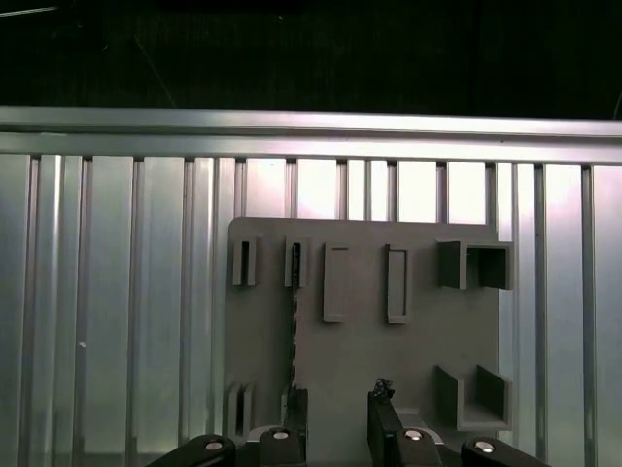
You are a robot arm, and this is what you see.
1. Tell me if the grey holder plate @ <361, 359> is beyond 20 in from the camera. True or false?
False.
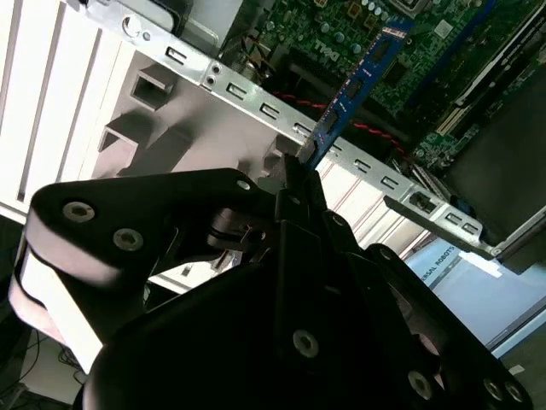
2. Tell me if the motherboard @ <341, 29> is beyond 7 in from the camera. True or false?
True.
